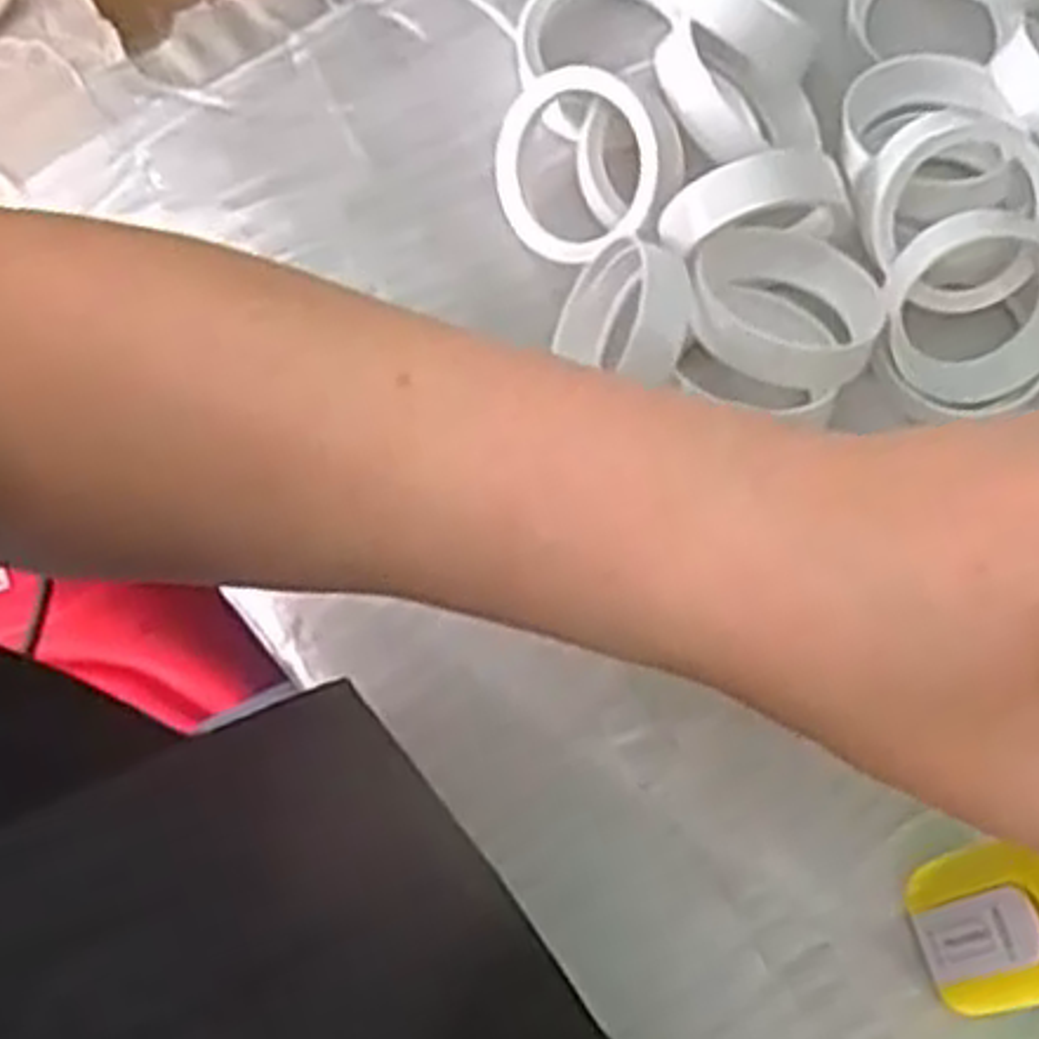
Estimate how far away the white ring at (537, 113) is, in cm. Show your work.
Edges: (574, 64), (574, 267)
Real size ≈ 5.7 cm
Size in the image = 267 - 64 = 203 px
Focal length ≈ 1450 px
Distance = focal length · real size / size in the image = 1450 · 5.7 / 203 = 40.7 cm
